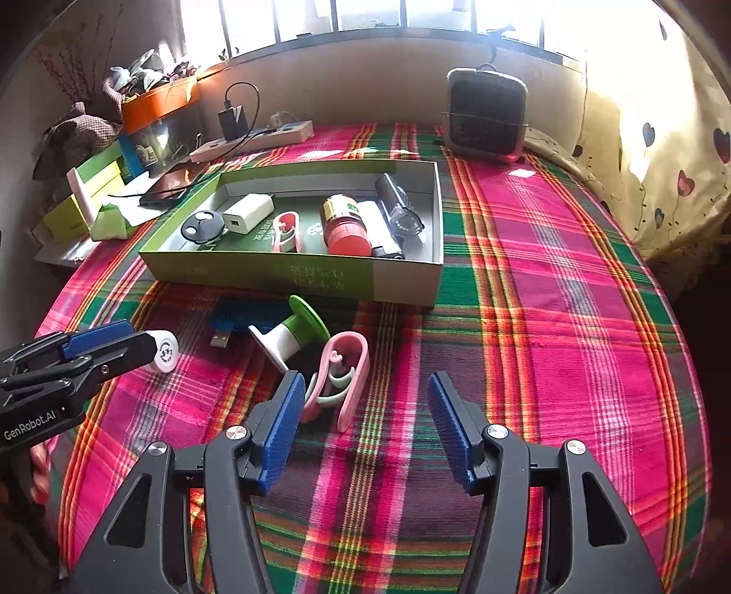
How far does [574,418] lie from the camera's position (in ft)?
0.37

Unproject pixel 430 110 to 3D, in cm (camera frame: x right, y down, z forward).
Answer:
(13.3, -39.3, 45.3)

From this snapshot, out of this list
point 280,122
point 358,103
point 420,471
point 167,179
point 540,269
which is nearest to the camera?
point 420,471

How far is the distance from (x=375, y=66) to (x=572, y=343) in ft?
1.90

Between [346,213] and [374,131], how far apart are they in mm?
355

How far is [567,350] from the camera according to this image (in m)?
0.14

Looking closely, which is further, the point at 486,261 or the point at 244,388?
the point at 486,261

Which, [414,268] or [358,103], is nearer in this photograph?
[414,268]

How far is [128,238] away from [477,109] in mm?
503

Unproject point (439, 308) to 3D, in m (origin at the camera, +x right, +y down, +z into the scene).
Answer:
(0.046, 0.001, 0.168)

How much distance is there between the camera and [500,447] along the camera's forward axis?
0.217ft

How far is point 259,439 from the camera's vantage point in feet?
0.23

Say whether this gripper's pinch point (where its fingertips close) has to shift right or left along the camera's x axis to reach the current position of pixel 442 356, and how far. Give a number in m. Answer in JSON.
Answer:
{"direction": "right", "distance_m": 0.041}

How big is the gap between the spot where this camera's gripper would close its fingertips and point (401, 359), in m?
0.03

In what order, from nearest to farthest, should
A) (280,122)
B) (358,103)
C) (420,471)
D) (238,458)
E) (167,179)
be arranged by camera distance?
(238,458)
(420,471)
(167,179)
(280,122)
(358,103)

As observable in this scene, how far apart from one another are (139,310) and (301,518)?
211mm

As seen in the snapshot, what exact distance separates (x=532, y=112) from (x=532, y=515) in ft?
2.07

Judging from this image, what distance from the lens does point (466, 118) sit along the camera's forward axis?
0.29 m

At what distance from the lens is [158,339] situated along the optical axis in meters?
0.14

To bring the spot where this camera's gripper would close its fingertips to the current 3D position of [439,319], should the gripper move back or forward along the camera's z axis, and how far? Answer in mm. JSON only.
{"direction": "forward", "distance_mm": 33}

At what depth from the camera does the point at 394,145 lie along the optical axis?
1.235 feet

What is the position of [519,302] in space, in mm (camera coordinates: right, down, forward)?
(103, -3, 165)

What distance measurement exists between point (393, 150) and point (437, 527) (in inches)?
15.72

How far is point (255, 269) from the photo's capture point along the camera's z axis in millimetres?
170

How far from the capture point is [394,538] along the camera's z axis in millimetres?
89

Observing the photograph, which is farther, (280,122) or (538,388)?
(280,122)

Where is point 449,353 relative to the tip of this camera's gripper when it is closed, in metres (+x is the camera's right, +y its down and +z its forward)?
(0.046, -0.011, 0.018)
